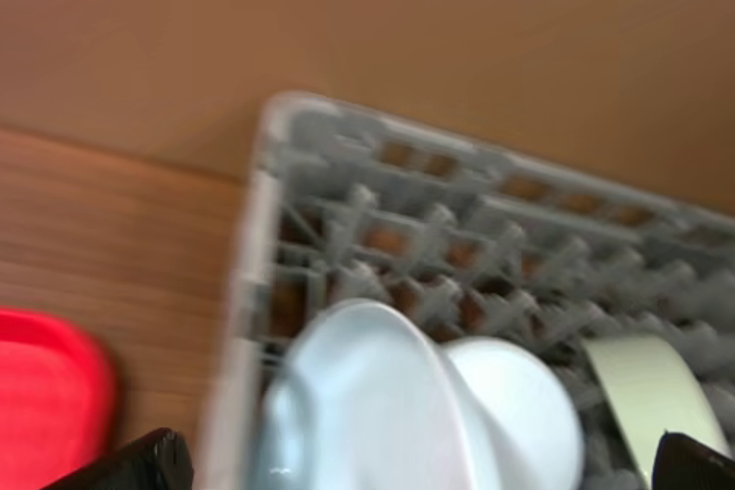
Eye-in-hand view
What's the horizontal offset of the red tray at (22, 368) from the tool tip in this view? 21.3 centimeters left
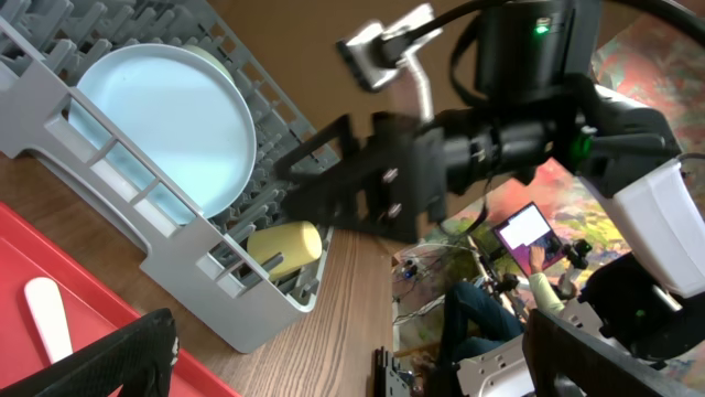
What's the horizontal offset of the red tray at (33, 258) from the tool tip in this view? 27.0 centimeters left
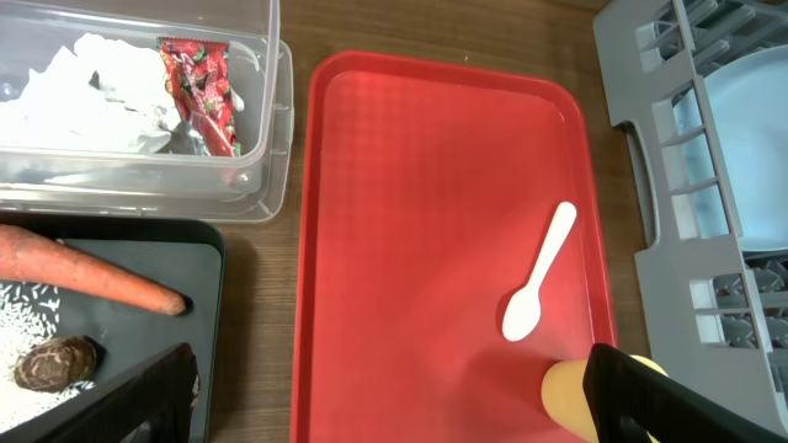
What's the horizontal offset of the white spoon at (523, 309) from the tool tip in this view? 12.2 centimeters right
